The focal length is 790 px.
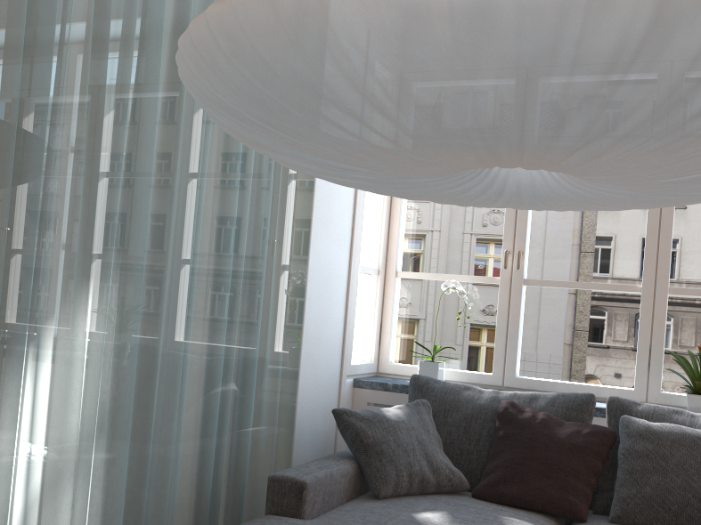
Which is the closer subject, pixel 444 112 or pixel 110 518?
pixel 444 112

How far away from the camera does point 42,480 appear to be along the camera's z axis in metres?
2.04

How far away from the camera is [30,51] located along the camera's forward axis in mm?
1953

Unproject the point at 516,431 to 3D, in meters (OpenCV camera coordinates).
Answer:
(0.68, 0.69, 3.19)

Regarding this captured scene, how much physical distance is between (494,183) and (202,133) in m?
1.18

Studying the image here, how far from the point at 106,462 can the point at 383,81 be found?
1.56 meters

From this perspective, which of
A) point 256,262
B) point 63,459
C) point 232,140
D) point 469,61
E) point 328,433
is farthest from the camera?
point 328,433

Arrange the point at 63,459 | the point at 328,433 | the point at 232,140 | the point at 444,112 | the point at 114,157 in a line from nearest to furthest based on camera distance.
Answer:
the point at 444,112
the point at 63,459
the point at 114,157
the point at 232,140
the point at 328,433

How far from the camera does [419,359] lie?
208ft

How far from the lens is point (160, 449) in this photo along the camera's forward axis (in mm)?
2506

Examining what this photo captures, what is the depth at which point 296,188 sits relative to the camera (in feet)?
10.8

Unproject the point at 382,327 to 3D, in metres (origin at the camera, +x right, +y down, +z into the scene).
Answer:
(0.17, 0.36, 4.27)

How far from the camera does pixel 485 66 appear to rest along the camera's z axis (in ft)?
3.73

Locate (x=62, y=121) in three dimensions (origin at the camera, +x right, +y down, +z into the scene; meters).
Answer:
(-0.74, -0.36, 2.06)

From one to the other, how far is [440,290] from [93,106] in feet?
203

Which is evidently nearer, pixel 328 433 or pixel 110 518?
pixel 110 518

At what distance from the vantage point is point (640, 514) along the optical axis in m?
2.86

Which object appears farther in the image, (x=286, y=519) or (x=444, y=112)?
(x=286, y=519)

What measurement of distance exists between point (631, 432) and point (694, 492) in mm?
321

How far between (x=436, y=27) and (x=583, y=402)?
8.26 ft

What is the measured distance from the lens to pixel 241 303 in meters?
2.93

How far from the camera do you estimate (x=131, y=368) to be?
2354 millimetres

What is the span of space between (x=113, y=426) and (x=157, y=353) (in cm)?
28
